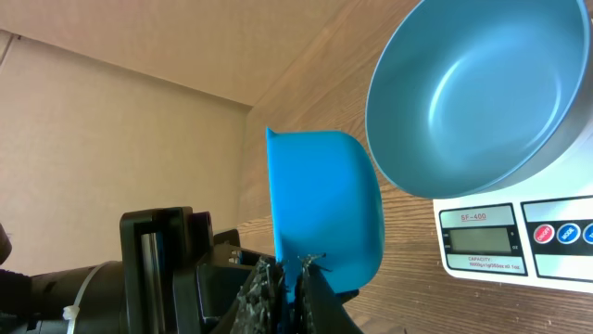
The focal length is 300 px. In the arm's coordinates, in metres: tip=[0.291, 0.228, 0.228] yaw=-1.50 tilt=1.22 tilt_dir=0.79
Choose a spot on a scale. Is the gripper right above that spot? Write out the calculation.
Scale: at (515, 230)
Going straight down, the gripper lands: right of the picture
Offset right in the picture: about -0.036 m
Offset up in the picture: about 0.035 m
Picture right, in the arm's axes = (cos(yaw), sin(yaw)) = (cos(-1.50), sin(-1.50)) = (0.071, -0.997)
Picture up, in the arm's axes = (-sin(yaw), cos(yaw)) = (0.997, 0.071)
Move = offset right * picture right + offset up * picture up = -0.036 * (0.071, -0.997) + 0.035 * (0.997, 0.071) = (0.032, 0.038) m
Goal = tip + move = (0.291, 0.228) + (0.032, 0.038) = (0.323, 0.266) m
Length of the move = sqrt(0.032^2 + 0.038^2) = 0.050 m
Lined up (within 0.02 m)? 0.050 >= 0.02, so no
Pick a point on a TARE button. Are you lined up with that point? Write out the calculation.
TARE button: at (569, 231)
Going straight down, the gripper lands: right of the picture
Offset right in the picture: about -0.003 m
Offset up in the picture: about 0.030 m
Picture right, in the arm's axes = (cos(yaw), sin(yaw)) = (cos(-1.50), sin(-1.50)) = (0.071, -0.997)
Picture up, in the arm's axes = (-sin(yaw), cos(yaw)) = (0.997, 0.071)
Move = offset right * picture right + offset up * picture up = -0.003 * (0.071, -0.997) + 0.030 * (0.997, 0.071) = (0.030, 0.005) m
Goal = tip + move = (0.291, 0.228) + (0.030, 0.005) = (0.321, 0.233) m
Length of the move = sqrt(0.030^2 + 0.005^2) = 0.030 m
Lined up (within 0.02 m)? 0.030 >= 0.02, so no
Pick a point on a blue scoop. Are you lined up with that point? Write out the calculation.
Blue scoop: at (324, 185)
Going straight down, the gripper lands: right of the picture
Offset right in the picture: about -0.010 m
Offset up in the picture: about 0.036 m
Picture right, in the arm's axes = (cos(yaw), sin(yaw)) = (cos(-1.50), sin(-1.50)) = (0.071, -0.997)
Picture up, in the arm's axes = (-sin(yaw), cos(yaw)) = (0.997, 0.071)
Move = offset right * picture right + offset up * picture up = -0.010 * (0.071, -0.997) + 0.036 * (0.997, 0.071) = (0.035, 0.013) m
Goal = tip + move = (0.291, 0.228) + (0.035, 0.013) = (0.326, 0.241) m
Length of the move = sqrt(0.035^2 + 0.013^2) = 0.037 m
Lined up (within 0.02 m)? 0.037 >= 0.02, so no
